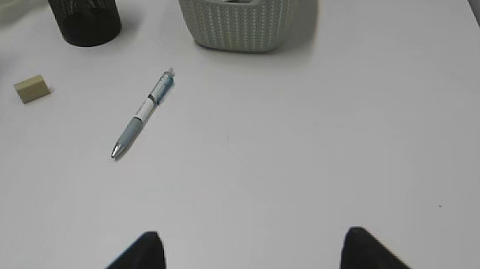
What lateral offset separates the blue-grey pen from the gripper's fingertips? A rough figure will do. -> From here, 12 cm to the left.
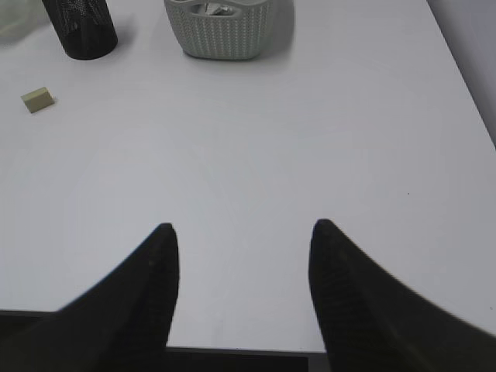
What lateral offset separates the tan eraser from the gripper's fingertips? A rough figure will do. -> From here, 25 cm to the left.
